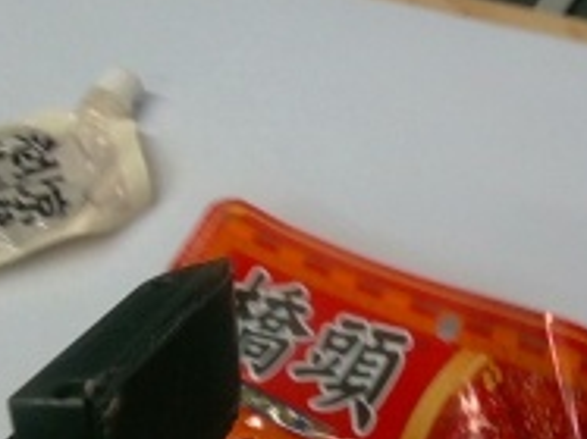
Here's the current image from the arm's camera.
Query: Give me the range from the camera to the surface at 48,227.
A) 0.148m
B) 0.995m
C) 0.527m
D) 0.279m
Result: D)
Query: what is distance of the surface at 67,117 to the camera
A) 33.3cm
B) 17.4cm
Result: A)
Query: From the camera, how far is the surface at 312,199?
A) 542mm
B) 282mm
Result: B)
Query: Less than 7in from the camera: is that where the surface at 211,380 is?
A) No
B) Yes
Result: B)
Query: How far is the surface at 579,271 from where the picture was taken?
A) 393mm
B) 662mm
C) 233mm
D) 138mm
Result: C)
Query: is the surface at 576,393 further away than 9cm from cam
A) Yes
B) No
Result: A)
